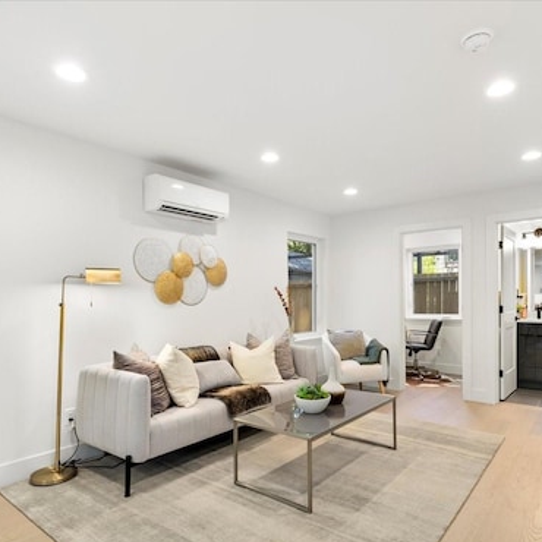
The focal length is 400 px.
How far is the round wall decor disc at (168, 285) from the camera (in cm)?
371.1
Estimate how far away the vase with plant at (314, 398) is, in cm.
282.2
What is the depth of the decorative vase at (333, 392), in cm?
309.8
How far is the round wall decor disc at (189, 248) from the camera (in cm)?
397.5
